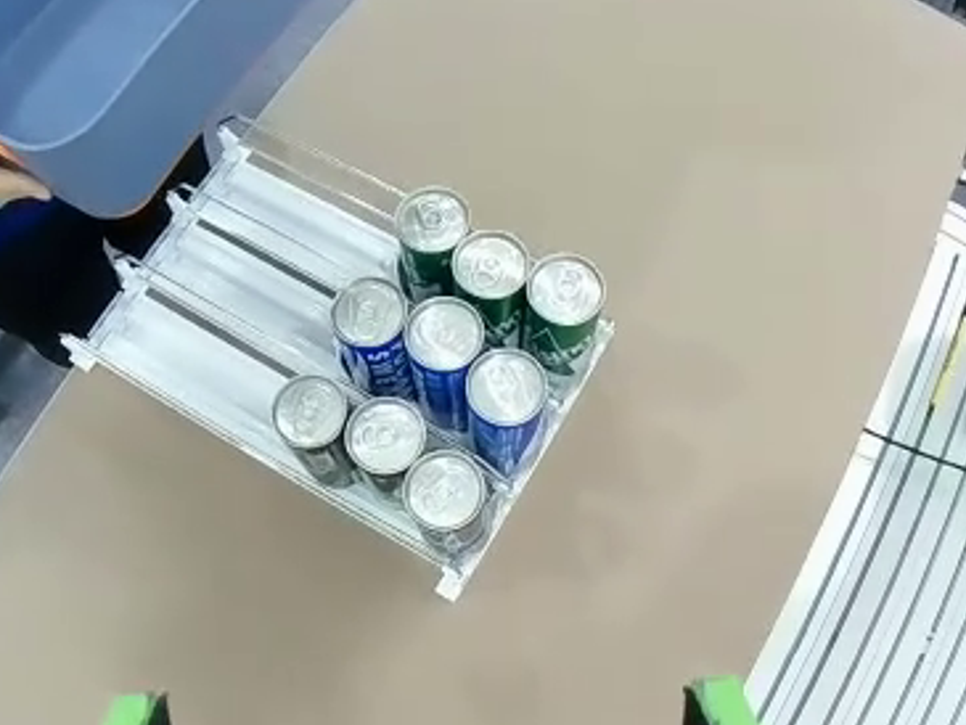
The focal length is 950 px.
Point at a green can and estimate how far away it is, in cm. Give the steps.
Location: (488, 265)
Edges: (456, 288), (525, 288)
Size in the image = 525 - 456 = 69 px
Physical size ≈ 4.5 cm
Distance = focal length * physical size / size in the image = 950 * 4.5 / 69 = 62.0 cm
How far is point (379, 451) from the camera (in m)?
0.604
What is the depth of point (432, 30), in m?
0.858
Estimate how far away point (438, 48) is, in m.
0.849
